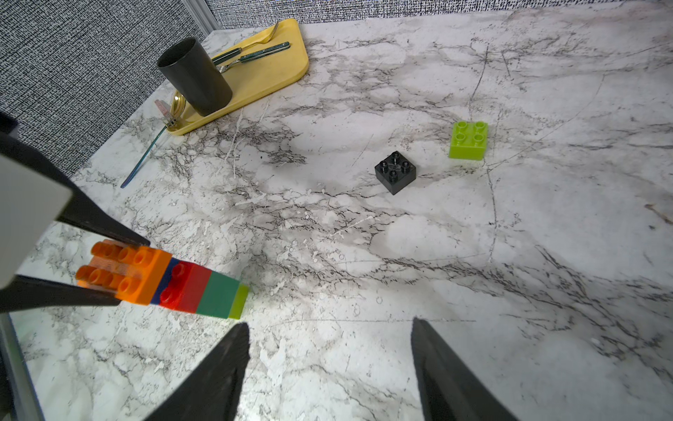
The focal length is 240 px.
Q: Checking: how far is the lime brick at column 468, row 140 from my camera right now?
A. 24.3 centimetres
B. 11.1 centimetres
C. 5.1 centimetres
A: A.
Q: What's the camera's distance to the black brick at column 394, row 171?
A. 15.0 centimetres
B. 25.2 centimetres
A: B.
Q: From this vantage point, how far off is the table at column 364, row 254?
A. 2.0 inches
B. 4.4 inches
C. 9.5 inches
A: C.
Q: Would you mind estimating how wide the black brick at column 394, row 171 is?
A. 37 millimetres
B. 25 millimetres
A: A.
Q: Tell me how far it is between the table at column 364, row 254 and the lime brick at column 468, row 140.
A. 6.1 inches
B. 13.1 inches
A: A.
